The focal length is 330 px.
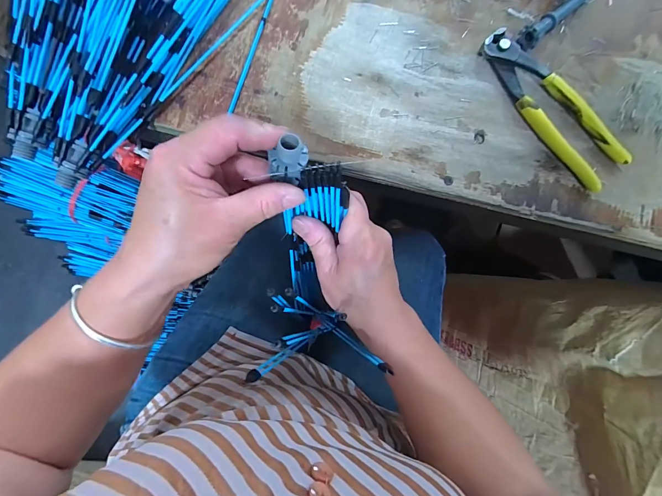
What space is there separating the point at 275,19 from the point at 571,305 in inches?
19.53

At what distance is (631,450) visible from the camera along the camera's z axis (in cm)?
30.1

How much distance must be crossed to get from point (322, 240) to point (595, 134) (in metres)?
0.27

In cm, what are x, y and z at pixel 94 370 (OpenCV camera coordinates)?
(-14.3, 7.4, 20.2)

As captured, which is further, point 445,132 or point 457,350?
point 457,350

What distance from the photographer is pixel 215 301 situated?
407 millimetres

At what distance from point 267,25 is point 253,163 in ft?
0.54

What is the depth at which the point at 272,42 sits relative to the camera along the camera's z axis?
30.0 centimetres

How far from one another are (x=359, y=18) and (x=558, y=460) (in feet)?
1.89

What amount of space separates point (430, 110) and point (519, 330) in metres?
0.40

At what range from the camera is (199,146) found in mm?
174

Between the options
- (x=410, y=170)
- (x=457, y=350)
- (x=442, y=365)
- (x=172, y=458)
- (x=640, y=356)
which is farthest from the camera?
(x=457, y=350)

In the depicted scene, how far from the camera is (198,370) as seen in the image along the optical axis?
373mm

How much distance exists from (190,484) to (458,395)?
19.3 cm

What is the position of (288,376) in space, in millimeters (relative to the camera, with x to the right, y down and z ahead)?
(-44, 133, 347)

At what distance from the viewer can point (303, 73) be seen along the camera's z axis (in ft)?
0.98

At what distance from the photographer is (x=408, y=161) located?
0.30m

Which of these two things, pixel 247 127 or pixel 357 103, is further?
pixel 357 103

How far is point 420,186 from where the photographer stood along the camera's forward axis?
0.30 metres

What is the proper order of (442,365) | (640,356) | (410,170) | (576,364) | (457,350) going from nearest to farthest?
(442,365) < (410,170) < (640,356) < (576,364) < (457,350)

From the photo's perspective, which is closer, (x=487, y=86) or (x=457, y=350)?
(x=487, y=86)

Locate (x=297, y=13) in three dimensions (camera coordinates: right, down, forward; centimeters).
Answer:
(-3.1, -21.5, 30.5)

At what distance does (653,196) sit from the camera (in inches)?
12.34
